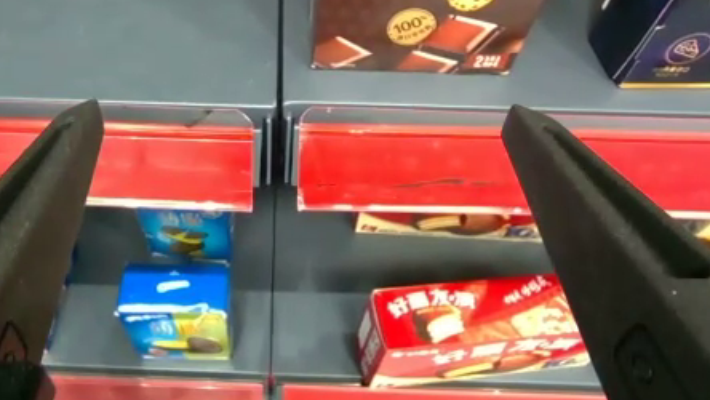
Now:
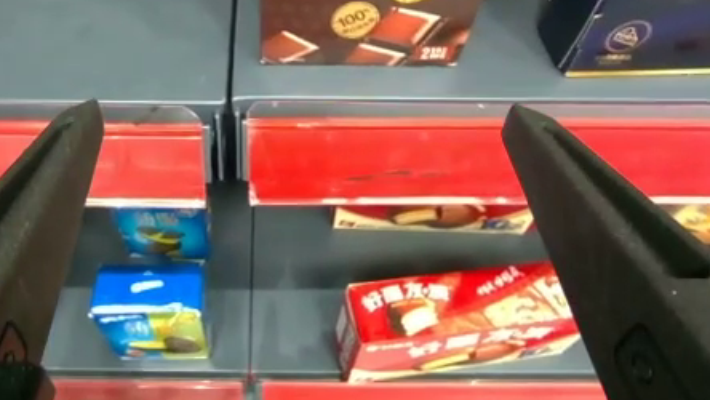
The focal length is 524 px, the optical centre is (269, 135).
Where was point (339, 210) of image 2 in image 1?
[363, 214]
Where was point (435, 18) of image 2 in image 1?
[492, 26]
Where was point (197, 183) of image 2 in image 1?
[245, 186]
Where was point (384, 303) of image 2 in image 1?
[410, 309]
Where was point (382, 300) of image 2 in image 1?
[408, 306]
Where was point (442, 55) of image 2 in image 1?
[495, 63]
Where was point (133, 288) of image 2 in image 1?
[159, 288]
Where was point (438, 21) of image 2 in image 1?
[495, 30]
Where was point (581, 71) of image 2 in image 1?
[636, 82]
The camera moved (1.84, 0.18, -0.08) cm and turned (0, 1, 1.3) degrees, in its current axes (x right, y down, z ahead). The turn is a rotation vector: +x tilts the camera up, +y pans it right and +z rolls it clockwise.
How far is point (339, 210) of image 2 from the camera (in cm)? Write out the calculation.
Match in image 1: (363, 214)
Lens distortion: small
Corrected for the turn = (363, 214) rotated by (0, -1, -1.3) degrees = (355, 212)
Disparity in x = 355 - 339 = 16 px
Pixels from centre = 355 - 269 = 86 px
Depth = (focal length * move right - pixels from centre * move ahead) / disparity = (524 * 1.84 - 86 * (-0.08)) / 16 = (964.16 - (-6.88)) / 16 = 971.04 / 16 = 60.7 cm
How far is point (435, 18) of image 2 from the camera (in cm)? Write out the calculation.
Match in image 1: (492, 26)
Lens distortion: small
Corrected for the turn = (492, 26) rotated by (0, -1, -1.3) degrees = (479, 22)
Disparity in x = 479 - 435 = 44 px
Pixels from centre = 479 - 269 = 210 px
Depth = (focal length * move right - pixels from centre * move ahead) / disparity = (524 * 1.84 - 210 * (-0.08)) / 44 = (964.16 - (-16.8)) / 44 = 980.96 / 44 = 22.3 cm
